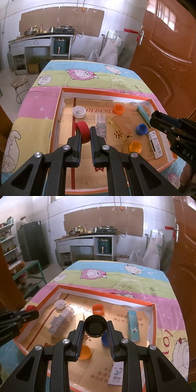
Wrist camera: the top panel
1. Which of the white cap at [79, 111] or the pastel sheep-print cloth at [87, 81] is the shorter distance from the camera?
The white cap is nearer the lens.
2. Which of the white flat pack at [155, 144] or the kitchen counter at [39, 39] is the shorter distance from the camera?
The white flat pack is nearer the lens.
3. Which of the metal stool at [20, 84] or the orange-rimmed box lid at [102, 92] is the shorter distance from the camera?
The orange-rimmed box lid is nearer the lens.
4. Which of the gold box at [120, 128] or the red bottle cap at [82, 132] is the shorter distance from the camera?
The red bottle cap is nearer the lens.
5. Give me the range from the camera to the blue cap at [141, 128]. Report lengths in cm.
It's 19.9 centimeters away.
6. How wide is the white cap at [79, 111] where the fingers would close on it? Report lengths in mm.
The white cap at [79, 111]: about 30 millimeters.
